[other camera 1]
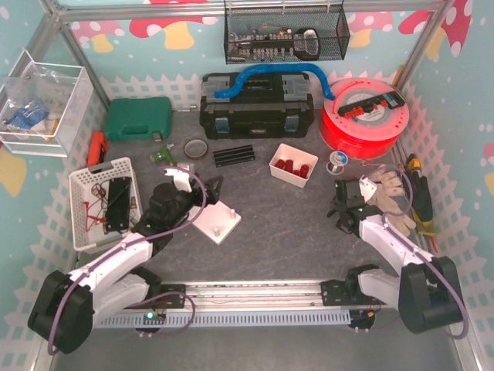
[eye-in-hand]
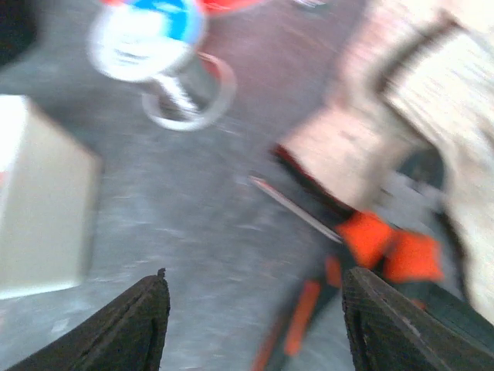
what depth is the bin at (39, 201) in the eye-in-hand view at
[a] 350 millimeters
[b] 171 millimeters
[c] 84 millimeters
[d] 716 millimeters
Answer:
b
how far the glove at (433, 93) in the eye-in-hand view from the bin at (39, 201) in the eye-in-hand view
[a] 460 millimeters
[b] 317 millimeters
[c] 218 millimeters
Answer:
c
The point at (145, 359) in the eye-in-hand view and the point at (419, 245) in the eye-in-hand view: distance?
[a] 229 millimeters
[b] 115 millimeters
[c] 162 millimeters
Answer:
b
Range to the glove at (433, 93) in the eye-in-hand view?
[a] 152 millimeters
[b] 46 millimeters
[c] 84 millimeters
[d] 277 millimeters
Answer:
a
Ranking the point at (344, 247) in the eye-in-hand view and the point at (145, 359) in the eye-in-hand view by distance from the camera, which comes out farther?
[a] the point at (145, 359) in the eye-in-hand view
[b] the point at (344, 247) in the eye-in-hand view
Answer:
b
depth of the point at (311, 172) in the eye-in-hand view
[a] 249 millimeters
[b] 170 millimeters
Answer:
b
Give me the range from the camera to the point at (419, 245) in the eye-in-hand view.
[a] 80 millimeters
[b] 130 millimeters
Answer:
b
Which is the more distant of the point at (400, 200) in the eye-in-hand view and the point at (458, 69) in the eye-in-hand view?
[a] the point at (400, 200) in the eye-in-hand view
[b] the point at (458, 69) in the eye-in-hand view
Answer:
b
